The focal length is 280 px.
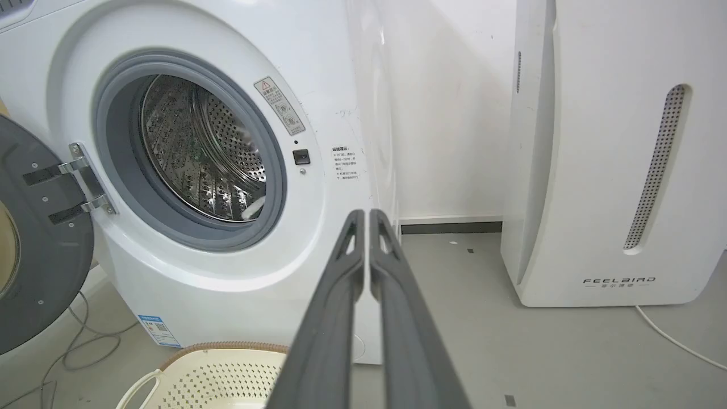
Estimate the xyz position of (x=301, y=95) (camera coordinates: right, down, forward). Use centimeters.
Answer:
(-7.3, -13.3, 34.2)

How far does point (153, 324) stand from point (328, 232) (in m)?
0.55

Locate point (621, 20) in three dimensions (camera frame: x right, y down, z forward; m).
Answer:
(0.363, -0.255, 0.363)

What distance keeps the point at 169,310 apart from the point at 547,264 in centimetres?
82.9

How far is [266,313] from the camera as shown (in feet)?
1.80

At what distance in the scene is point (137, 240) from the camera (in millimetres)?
546

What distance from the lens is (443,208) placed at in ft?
3.10

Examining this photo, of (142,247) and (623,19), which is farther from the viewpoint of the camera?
(142,247)

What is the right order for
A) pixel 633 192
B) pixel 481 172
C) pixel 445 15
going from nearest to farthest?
pixel 633 192 < pixel 445 15 < pixel 481 172

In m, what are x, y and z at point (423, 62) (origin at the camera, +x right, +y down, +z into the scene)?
(0.169, -0.380, 0.743)

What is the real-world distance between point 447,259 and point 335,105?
0.69 m

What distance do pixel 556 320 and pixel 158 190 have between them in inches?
36.05

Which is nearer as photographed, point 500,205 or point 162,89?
point 162,89

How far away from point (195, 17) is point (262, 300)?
18.10 inches

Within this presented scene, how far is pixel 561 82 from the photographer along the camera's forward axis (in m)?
0.42

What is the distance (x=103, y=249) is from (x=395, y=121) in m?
0.77

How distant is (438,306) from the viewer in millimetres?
722

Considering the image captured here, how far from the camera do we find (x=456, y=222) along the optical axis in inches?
37.66

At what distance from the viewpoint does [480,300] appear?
71.9cm

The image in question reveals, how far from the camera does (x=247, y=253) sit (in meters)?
0.51

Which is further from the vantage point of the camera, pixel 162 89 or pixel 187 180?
pixel 187 180

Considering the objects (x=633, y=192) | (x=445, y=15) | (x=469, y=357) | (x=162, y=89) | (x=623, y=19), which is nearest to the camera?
(x=623, y=19)

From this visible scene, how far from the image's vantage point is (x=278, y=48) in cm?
32.2
